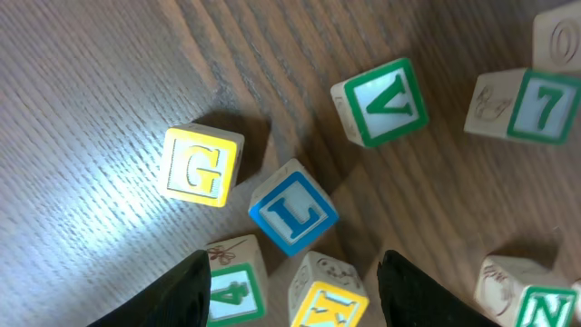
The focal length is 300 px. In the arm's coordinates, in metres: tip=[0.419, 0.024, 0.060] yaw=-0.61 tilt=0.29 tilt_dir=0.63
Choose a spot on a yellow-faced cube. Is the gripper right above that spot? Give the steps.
Yellow-faced cube: at (328, 295)
Spot straight below the gripper: (282, 223)
Error right in the image ~ 0.023 m
Error up in the image ~ -0.038 m
Image right, in the arm's axes = (cos(yaw), sin(yaw)) = (cos(-0.61), sin(-0.61)) = (0.820, -0.573)
Image up, in the arm's axes = (-sin(yaw), cos(yaw)) = (0.573, 0.820)
Move = error right * image right + error up * image up = 0.023 * (0.820, -0.573) + (-0.038) * (0.573, 0.820) = (-0.003, -0.044) m
Target = tip + move = (0.419, 0.024) + (-0.003, -0.044) = (0.416, -0.020) m
Distance to move = sqrt((-0.003)**2 + (-0.044)**2) = 0.044 m
Lined up (within 0.02 m)? 0.044 >= 0.02, so no
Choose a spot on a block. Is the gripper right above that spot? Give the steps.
Block: at (293, 213)
Spot straight below the gripper: (282, 223)
Error right in the image ~ 0.005 m
Error up in the image ~ 0.005 m
Image right, in the arm's axes = (cos(yaw), sin(yaw)) = (cos(-0.61), sin(-0.61)) = (0.820, -0.573)
Image up, in the arm's axes = (-sin(yaw), cos(yaw)) = (0.573, 0.820)
Move = error right * image right + error up * image up = 0.005 * (0.820, -0.573) + 0.005 * (0.573, 0.820) = (0.007, 0.001) m
Target = tip + move = (0.419, 0.024) + (0.007, 0.001) = (0.426, 0.025) m
Distance to move = sqrt(0.007**2 + 0.001**2) = 0.007 m
Lined up (within 0.02 m)? 0.007 < 0.02, so yes
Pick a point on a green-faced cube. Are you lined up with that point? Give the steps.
Green-faced cube: at (378, 100)
Spot straight below the gripper: (282, 223)
Error right in the image ~ 0.040 m
Error up in the image ~ 0.055 m
Image right, in the arm's axes = (cos(yaw), sin(yaw)) = (cos(-0.61), sin(-0.61)) = (0.820, -0.573)
Image up, in the arm's axes = (-sin(yaw), cos(yaw)) = (0.573, 0.820)
Move = error right * image right + error up * image up = 0.040 * (0.820, -0.573) + 0.055 * (0.573, 0.820) = (0.064, 0.022) m
Target = tip + move = (0.419, 0.024) + (0.064, 0.022) = (0.483, 0.046) m
Distance to move = sqrt(0.064**2 + 0.022**2) = 0.068 m
Lined up (within 0.02 m)? 0.068 >= 0.02, so no
